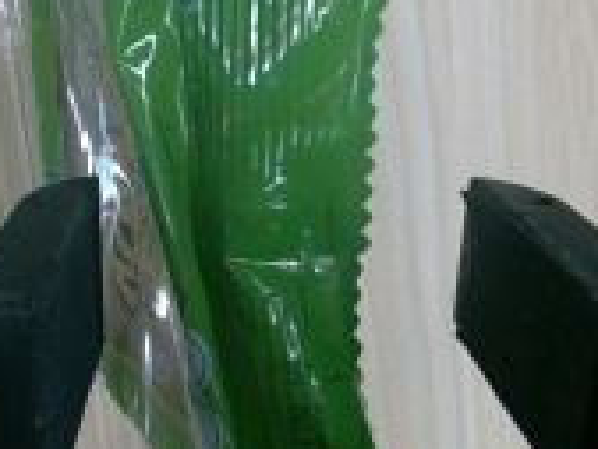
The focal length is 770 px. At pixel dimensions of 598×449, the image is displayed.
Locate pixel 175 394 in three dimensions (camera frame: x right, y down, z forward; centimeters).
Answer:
(-1.6, 2.2, 9.9)

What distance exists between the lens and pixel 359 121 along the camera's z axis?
76mm

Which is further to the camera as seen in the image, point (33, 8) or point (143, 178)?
point (33, 8)

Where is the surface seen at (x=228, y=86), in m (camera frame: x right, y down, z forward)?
(-0.008, -0.015, 0.081)

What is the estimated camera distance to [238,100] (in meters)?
0.082

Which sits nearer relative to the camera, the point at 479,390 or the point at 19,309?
the point at 19,309

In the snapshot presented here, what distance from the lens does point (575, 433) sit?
8.0 cm

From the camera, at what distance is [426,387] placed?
0.937 ft

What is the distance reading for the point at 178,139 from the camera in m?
0.082

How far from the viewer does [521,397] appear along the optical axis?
9.1 centimetres

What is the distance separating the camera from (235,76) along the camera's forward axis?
0.081 m

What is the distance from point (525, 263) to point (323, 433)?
0.107 ft

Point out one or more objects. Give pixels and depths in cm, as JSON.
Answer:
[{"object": "packet", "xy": [228, 118], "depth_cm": 8.2}]

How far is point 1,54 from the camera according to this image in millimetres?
199

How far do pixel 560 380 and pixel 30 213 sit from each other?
60mm

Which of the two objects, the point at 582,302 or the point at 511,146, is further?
the point at 511,146

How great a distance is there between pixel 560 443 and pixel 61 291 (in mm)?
53

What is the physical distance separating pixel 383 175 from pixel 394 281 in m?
0.038
